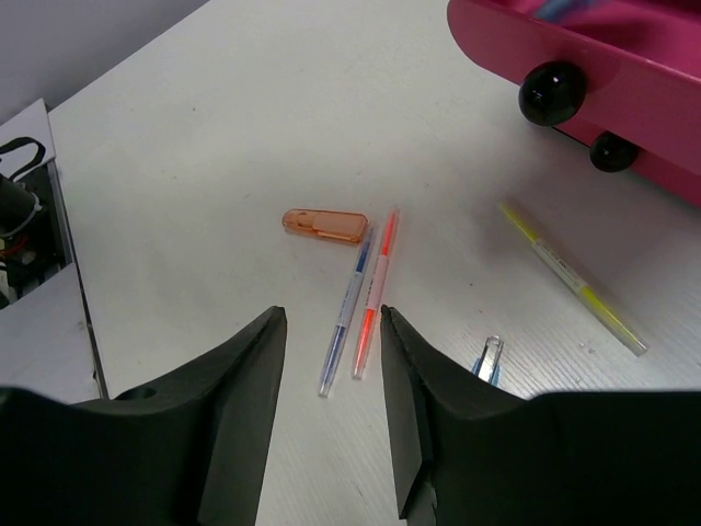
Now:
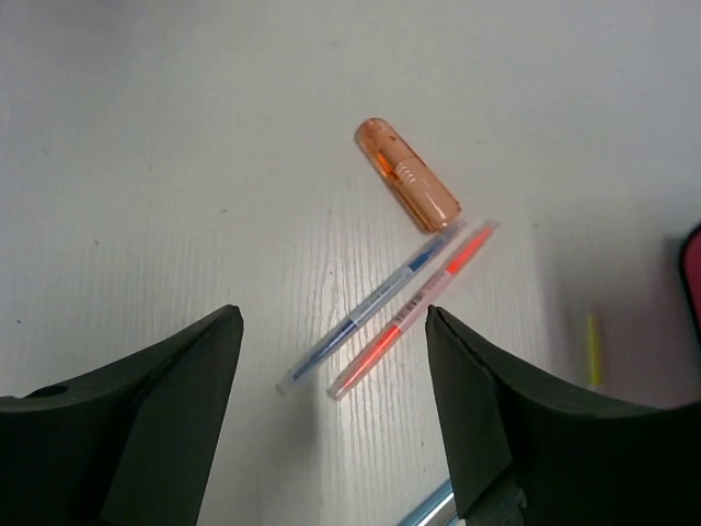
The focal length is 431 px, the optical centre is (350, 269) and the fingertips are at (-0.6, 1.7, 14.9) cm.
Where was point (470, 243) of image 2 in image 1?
[387, 229]
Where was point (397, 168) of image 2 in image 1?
[313, 226]
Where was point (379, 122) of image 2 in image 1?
[289, 212]
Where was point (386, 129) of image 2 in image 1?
[295, 212]
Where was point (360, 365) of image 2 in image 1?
[363, 347]
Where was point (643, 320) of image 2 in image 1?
[547, 177]
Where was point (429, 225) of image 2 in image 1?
[352, 239]
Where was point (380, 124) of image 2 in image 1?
[291, 212]
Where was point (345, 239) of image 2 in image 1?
[312, 286]
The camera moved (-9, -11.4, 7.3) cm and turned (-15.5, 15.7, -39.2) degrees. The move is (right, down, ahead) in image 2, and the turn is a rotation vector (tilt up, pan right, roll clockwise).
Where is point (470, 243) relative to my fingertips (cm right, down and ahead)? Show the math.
In image 1: (387, 229)
Lens distortion: small
With the camera's turn undone = (387, 229) rotated by (15.5, -15.7, 39.2) degrees = (334, 108)
Shift in x = 334 - 470 = -136 px
Pixels from centre = 334 - 350 = -16 px
Depth = (focal length * move right - pixels from centre * move ahead) / shift = (431 * (-9) - (-16) * 7.3) / (-136) = (-3879 - (-116.8)) / (-136) = -3762.2 / (-136) = 27.7 cm
Right of the camera = (x - centre x) * depth / focal length = (470 - 350) * 27.7 / 431 = 7.7 cm
Down from the camera = (y - centre y) * depth / focal length = (243 - 269) * 27.7 / 431 = -1.7 cm
From the fingertips = (right, down, depth) - fingertips = (7.7, -1.7, 27.7) - (-0.6, 1.7, 14.9) = (8.3, -3.4, 12.8) cm
Would closing now pinch that exact spot? no
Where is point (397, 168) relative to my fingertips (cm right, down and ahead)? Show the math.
In image 1: (313, 226)
Lens distortion: small
With the camera's turn undone = (313, 226) rotated by (15.5, -15.7, 39.2) degrees = (273, 47)
Shift in x = 273 - 397 = -124 px
Pixels from centre = 273 - 350 = -77 px
Depth = (focal length * move right - pixels from centre * move ahead) / shift = (431 * (-9) - (-77) * 7.3) / (-124) = (-3879 - (-562.1)) / (-124) = -3316.9 / (-124) = 26.7 cm
Right of the camera = (x - centre x) * depth / focal length = (397 - 350) * 26.7 / 431 = 2.9 cm
Down from the camera = (y - centre y) * depth / focal length = (168 - 269) * 26.7 / 431 = -6.3 cm
From the fingertips = (right, down, depth) - fingertips = (2.9, -6.3, 26.7) - (-0.6, 1.7, 14.9) = (3.5, -8.0, 11.8) cm
Would closing now pinch that exact spot? no
